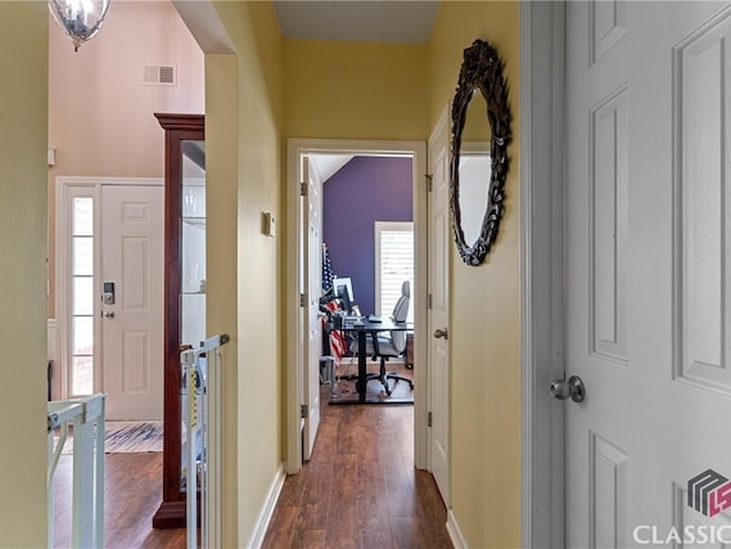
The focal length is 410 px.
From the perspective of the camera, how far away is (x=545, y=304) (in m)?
1.11

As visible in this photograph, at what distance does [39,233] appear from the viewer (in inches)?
27.6

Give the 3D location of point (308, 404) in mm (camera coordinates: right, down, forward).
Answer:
(-386, 893, 2865)

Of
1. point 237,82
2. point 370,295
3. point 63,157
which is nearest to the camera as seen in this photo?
point 237,82

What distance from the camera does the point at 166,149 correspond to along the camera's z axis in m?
2.01

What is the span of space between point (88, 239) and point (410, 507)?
11.1 feet

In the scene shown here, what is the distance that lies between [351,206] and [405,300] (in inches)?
81.4

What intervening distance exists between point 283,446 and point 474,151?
2.07 meters

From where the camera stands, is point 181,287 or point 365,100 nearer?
point 181,287

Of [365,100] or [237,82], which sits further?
[365,100]

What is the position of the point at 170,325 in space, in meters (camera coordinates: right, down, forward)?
(-0.94, 0.25, 2.03)

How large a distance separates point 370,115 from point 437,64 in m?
0.52

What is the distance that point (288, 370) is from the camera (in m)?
2.63

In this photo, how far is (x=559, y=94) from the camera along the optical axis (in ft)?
3.68

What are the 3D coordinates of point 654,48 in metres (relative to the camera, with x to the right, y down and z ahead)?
(0.56, -0.44, 0.78)

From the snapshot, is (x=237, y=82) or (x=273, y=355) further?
(x=273, y=355)

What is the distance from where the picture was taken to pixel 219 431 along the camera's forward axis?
63.1 inches

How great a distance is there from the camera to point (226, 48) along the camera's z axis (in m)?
1.61

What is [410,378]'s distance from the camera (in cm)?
495

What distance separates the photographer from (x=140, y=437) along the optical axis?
10.5 feet

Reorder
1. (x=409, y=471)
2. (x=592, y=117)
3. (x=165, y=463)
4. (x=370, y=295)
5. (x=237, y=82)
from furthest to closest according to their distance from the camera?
(x=370, y=295) > (x=409, y=471) > (x=165, y=463) > (x=237, y=82) > (x=592, y=117)

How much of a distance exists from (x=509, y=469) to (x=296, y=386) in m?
1.64

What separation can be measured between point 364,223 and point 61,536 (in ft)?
15.6
